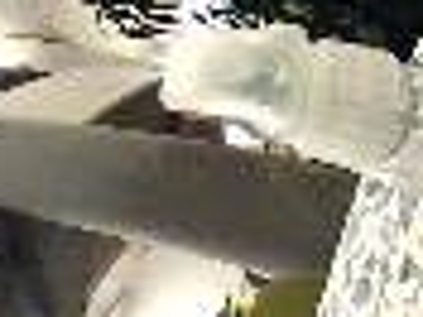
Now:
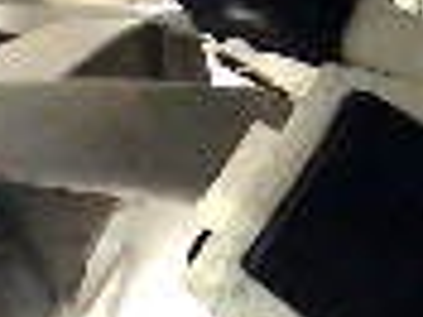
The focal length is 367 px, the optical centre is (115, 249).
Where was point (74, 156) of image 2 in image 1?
[92, 198]
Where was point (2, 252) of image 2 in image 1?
[11, 279]
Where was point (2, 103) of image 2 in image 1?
[32, 139]
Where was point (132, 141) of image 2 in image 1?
[149, 191]
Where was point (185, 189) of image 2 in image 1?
[190, 243]
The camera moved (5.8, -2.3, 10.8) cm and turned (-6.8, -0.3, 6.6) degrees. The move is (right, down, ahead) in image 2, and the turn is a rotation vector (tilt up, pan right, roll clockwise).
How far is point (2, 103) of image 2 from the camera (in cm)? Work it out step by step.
In image 1: (32, 139)
Lens distortion: too large to triangulate
Estimated depth ≈ 184.8 cm
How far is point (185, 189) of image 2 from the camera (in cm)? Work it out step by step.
In image 1: (190, 243)
Lens distortion: small
Corrected for the turn = (190, 243) rotated by (6.8, 0.3, -6.6) degrees = (189, 190)
Parallax in x = 189 − 185 = 4 px, too small to triangulate
Estimated depth ≈ 171.7 cm
